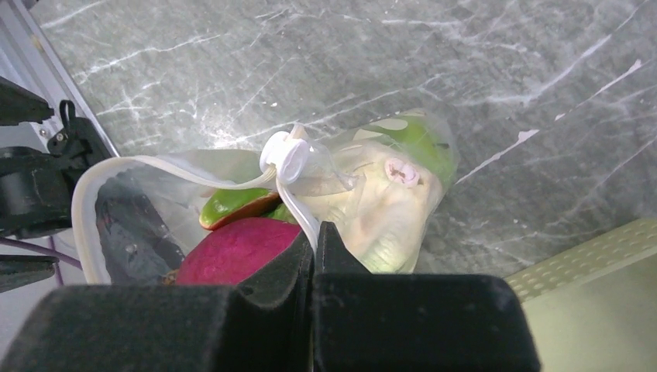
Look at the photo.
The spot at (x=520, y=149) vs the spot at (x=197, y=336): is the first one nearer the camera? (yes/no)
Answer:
no
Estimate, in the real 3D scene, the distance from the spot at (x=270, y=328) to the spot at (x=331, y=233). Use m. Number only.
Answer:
0.072
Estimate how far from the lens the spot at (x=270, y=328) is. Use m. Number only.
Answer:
0.049
